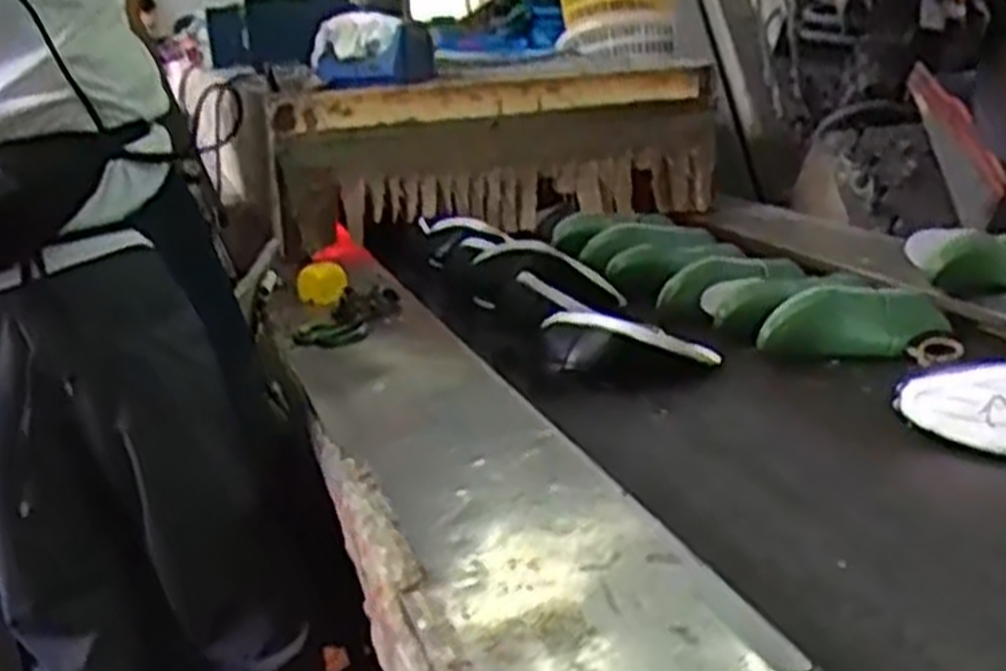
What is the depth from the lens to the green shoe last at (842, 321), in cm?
139.4
